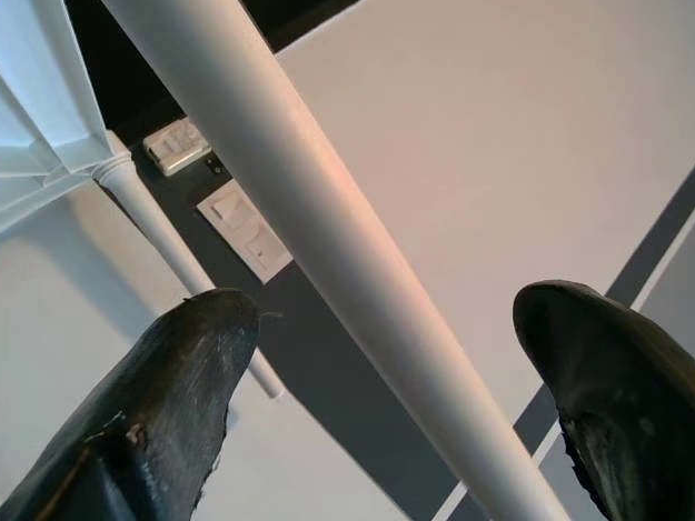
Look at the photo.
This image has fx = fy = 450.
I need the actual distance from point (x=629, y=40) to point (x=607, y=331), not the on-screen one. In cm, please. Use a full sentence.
The Euclidean distance from point (x=629, y=40) to point (x=607, y=331) measures 103.6 centimetres.
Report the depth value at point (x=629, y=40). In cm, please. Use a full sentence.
Point (x=629, y=40) has a depth from the camera of 86.3 centimetres.
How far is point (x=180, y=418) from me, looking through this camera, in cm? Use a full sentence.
From the viewpoint of this photo, point (x=180, y=418) is 6.5 centimetres away.
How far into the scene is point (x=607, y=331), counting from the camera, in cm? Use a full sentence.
The depth of point (x=607, y=331) is 7.2 centimetres.
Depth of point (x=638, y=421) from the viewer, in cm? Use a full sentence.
Looking through the camera, point (x=638, y=421) is about 6.5 centimetres away.
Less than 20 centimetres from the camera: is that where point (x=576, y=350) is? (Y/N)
Y.
